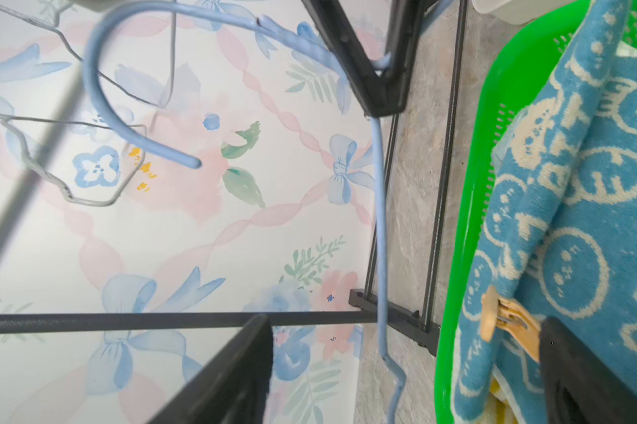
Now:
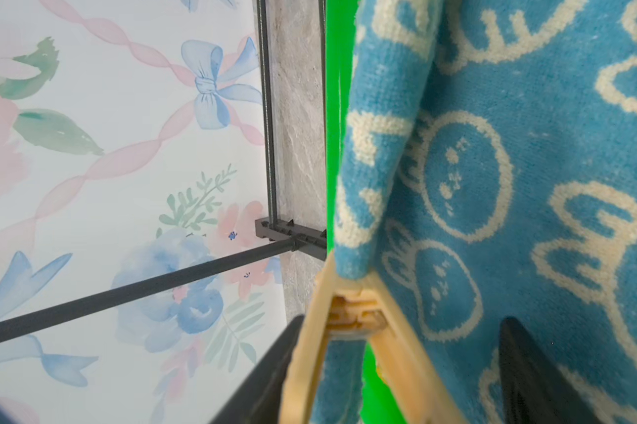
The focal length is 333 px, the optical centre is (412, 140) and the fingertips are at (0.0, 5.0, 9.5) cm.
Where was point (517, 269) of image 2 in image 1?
[609, 341]
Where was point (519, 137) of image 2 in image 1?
[614, 251]
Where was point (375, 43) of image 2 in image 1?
[537, 186]
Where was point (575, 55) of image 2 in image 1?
out of view
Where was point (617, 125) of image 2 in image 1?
out of view
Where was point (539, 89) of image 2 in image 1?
[628, 224]
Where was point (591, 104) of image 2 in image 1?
out of view
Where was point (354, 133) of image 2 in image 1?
[525, 226]
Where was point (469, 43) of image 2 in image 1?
[583, 188]
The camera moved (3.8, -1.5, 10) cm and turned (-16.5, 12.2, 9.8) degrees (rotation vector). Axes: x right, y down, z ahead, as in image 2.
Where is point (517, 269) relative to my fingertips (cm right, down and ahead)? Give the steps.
In image 1: (609, 341)
Lens distortion: small, but non-square pixels can throw off triangulation
Depth ~ 11.9 cm
Right of the camera ~ 3.8 cm
Down from the camera ~ 4.3 cm
From the fingertips = (right, down, depth) - fingertips = (3.8, 4.3, 11.9) - (0.0, 5.0, 9.5) = (3.8, -0.7, 2.4) cm
Is that point where the fingertips would close? no
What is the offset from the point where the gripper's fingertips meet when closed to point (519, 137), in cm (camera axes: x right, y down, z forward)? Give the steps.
In image 1: (614, 251)
Lens distortion: small, but non-square pixels can throw off triangulation
Depth ~ 11.6 cm
Right of the camera = (x - centre x) * depth / focal length = (519 - 412) * 11.6 / 333 = 3.7 cm
Down from the camera = (y - centre y) * depth / focal length = (137 - 140) * 11.6 / 333 = -0.1 cm
From the fingertips = (right, down, depth) - fingertips = (3.7, -0.1, 11.6) - (0.0, 5.0, 9.5) = (3.7, -5.1, 2.1) cm
Is that point where the fingertips would close? no
